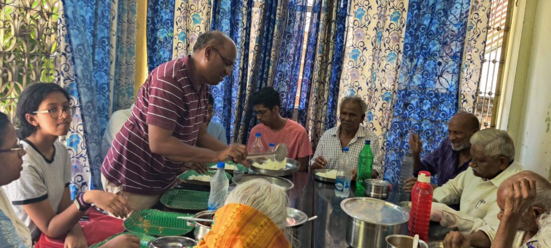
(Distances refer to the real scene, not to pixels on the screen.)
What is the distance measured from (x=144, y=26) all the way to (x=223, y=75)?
229cm

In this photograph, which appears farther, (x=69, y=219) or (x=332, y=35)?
(x=332, y=35)

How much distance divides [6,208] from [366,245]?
158 centimetres

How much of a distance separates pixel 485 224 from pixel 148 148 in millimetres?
2030

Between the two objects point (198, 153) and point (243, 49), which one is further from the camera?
point (243, 49)

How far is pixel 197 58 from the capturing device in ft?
7.37

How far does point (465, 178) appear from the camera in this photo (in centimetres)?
267

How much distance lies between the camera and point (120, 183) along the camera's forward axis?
227 centimetres

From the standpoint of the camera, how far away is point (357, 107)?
345 centimetres

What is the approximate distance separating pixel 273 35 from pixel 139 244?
3063 millimetres

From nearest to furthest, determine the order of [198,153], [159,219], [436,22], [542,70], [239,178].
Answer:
[159,219]
[198,153]
[239,178]
[542,70]
[436,22]

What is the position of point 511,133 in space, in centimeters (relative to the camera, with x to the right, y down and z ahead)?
(249, 10, 376)

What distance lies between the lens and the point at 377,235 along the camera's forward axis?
168cm

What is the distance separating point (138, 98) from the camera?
7.43 feet

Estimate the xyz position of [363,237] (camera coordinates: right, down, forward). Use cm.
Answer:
(42, 54, 171)

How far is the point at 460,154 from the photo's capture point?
3.16 m

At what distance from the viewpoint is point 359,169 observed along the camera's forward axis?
277 cm

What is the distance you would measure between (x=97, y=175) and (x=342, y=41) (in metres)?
3.00

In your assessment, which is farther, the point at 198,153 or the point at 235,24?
the point at 235,24

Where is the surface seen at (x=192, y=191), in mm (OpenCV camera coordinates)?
(-540, 439, 2330)

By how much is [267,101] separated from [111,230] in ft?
6.13

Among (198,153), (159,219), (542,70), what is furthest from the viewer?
(542,70)

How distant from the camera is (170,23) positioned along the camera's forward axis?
409 cm
